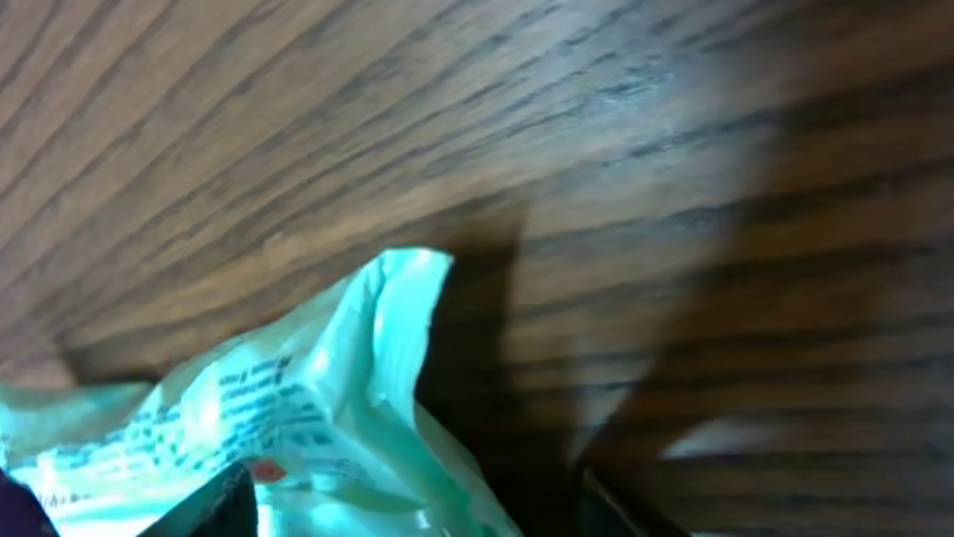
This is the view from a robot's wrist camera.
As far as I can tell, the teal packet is 9 centimeters from the camera.
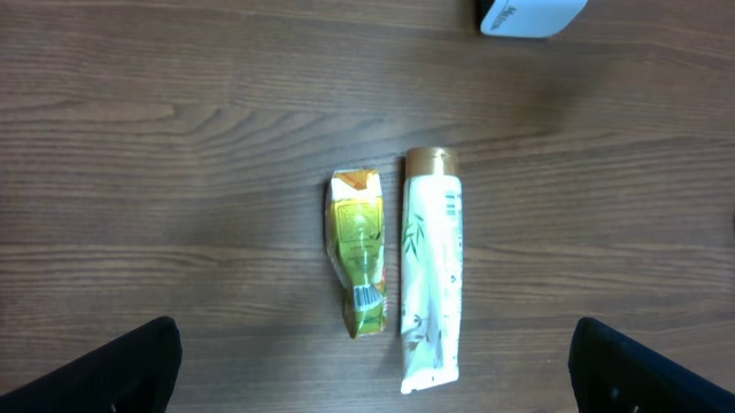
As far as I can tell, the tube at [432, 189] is 31 centimeters from the camera.
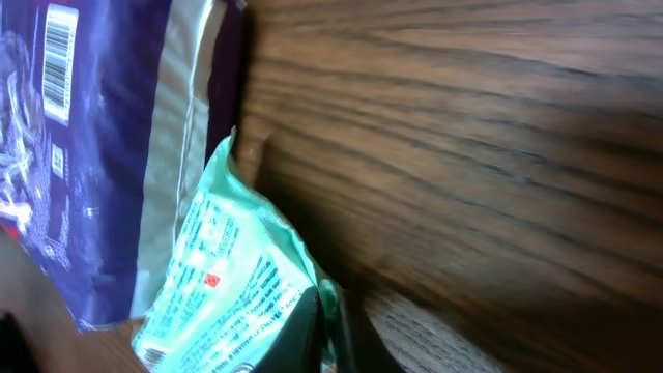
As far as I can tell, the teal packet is 11 centimeters from the camera.
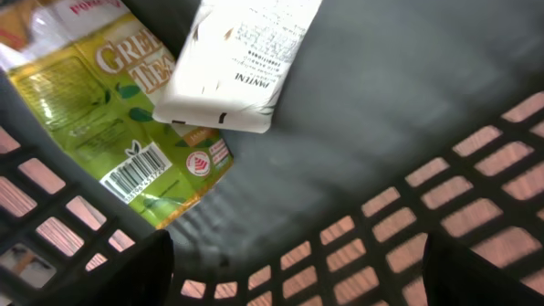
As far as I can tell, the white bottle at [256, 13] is 14 centimeters from the camera.
